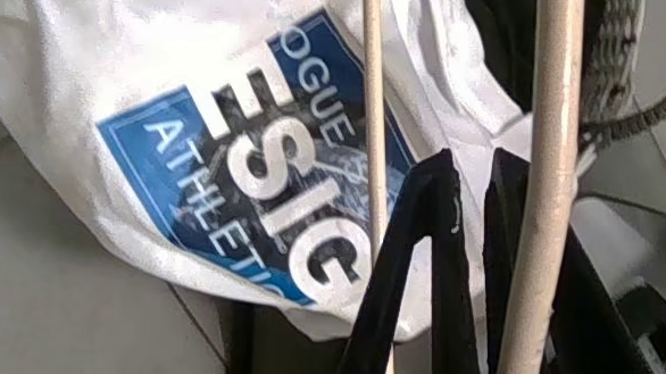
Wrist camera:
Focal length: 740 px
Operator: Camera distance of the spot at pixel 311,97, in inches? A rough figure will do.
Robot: 16 inches
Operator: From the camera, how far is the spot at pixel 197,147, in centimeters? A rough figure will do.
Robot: 38 centimeters
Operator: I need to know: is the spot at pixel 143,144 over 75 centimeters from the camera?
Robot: Nope
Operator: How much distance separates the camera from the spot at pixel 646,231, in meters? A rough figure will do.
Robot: 0.64 meters
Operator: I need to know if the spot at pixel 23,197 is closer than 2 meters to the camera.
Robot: Yep
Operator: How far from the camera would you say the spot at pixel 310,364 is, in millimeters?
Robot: 796 millimeters
